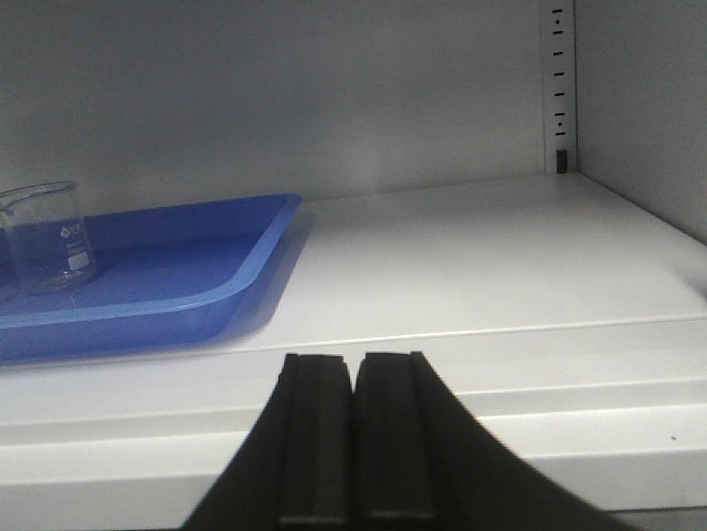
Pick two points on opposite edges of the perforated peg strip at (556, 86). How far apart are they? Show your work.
Real span: about 3.0 cm
Edge pixels: (543, 87), (574, 86)
Apparent span = sqrt((574 - 543)^2 + (87 - 86)^2) = 31 px
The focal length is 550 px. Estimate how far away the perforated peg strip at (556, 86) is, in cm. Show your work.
Distance = focal length * real span / apparent span = 550 * 3.0 / 31 = 53.2 cm
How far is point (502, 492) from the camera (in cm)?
6.9
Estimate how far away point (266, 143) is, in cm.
60.6
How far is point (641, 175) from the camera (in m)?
0.422
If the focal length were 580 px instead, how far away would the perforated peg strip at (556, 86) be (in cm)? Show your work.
Distance = focal length * real span / apparent span = 580 * 3.0 / 31 = 56.1 cm
